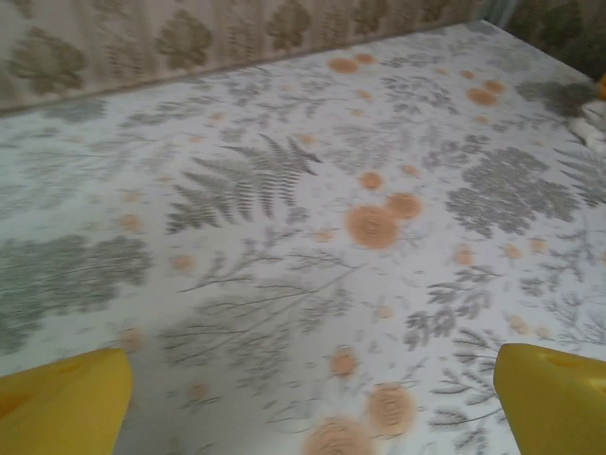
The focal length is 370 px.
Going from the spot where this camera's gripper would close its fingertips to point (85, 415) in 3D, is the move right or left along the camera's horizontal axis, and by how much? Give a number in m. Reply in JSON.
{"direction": "left", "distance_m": 0.049}

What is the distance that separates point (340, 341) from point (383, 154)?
203 mm

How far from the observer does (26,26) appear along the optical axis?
0.339 m

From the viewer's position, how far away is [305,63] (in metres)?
0.470

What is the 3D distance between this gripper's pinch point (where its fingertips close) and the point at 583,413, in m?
0.056

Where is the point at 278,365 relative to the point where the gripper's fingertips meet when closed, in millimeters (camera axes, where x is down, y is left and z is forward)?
(51, 19, 136)

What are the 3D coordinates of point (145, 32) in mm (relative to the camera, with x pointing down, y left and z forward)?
(-211, 174, 396)

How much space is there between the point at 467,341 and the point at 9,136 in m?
0.420

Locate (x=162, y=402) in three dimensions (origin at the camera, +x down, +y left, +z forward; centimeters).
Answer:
(10.0, 8.2, 20.9)

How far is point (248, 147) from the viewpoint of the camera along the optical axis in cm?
35.6

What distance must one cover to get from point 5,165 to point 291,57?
0.341 metres

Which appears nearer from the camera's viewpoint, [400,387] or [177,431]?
[177,431]

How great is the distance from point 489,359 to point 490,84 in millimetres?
390

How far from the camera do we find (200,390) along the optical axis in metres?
0.216

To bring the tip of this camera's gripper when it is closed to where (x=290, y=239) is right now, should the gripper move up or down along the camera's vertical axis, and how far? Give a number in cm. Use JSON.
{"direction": "up", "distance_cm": 2.5}

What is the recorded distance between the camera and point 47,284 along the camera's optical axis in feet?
0.808

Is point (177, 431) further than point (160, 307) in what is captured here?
No

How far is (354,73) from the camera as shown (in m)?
0.468

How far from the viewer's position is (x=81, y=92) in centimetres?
40.0

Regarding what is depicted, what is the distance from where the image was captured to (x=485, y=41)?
57.8 centimetres

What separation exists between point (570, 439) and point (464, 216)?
28.0 centimetres

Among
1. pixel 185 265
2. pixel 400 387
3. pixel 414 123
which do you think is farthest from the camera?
pixel 414 123

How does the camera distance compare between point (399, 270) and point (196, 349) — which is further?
point (399, 270)

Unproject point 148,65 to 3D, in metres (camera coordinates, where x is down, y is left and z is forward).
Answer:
(-0.187, 0.182, 0.421)

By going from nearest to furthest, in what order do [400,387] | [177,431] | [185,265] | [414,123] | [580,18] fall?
[177,431]
[400,387]
[185,265]
[414,123]
[580,18]

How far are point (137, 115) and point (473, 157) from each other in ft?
1.141

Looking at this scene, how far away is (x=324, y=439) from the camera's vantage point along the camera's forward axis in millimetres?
207
